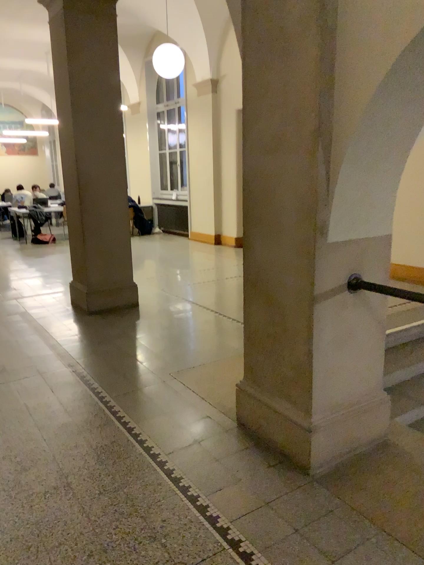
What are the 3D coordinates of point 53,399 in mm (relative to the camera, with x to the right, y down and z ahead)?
(-1065, 831, 3156)

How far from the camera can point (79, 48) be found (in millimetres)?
4633

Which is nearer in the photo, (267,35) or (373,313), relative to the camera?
(267,35)

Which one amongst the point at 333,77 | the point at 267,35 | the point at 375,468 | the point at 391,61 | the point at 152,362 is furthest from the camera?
the point at 152,362

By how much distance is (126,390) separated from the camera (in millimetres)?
3248

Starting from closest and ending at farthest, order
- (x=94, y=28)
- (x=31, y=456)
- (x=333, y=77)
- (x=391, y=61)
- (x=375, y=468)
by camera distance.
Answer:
(x=391, y=61), (x=333, y=77), (x=375, y=468), (x=31, y=456), (x=94, y=28)

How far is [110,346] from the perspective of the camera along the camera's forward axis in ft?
13.4

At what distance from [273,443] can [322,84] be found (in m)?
1.79

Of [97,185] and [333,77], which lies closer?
[333,77]

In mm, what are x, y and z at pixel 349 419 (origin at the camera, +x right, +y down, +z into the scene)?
(719, 746, 2441)

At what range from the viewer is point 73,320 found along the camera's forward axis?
4926 millimetres

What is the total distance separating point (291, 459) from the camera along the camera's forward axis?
94.4 inches

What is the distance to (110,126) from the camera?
16.0 ft

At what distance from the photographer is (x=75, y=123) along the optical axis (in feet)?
15.6

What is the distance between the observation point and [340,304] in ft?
7.50

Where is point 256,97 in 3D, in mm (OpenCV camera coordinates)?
(220, -873, 2281)

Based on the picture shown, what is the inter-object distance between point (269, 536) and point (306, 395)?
26.6 inches

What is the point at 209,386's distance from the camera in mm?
3299

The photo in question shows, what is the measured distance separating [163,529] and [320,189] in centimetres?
160

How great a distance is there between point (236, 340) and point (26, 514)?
2456mm

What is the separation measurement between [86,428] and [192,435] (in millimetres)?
635

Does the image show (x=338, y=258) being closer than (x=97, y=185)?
Yes

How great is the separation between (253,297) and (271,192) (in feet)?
1.93
